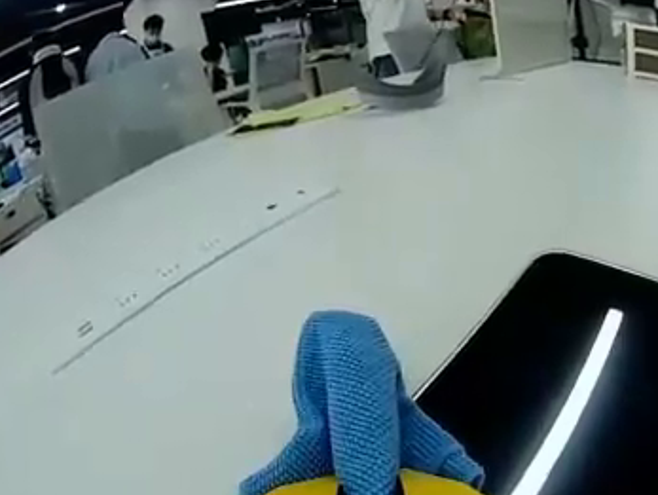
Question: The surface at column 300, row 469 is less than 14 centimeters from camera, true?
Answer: Yes

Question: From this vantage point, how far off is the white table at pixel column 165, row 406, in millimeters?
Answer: About 180 millimeters

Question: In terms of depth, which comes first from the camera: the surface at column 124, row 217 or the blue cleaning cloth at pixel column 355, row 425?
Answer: The blue cleaning cloth at pixel column 355, row 425

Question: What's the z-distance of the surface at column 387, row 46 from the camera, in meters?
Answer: About 1.380 meters

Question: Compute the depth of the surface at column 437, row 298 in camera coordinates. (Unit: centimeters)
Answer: About 20.6 centimeters

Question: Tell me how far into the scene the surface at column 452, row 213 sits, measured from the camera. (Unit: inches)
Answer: About 11.4 inches

